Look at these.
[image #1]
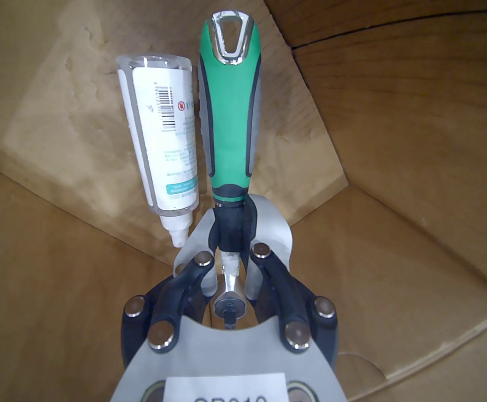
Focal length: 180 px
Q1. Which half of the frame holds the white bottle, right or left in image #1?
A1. Left

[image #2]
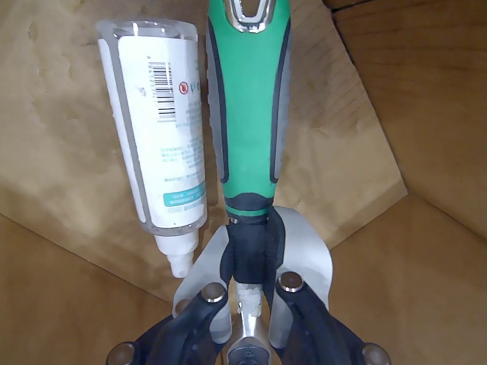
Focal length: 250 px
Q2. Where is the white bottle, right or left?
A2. Left

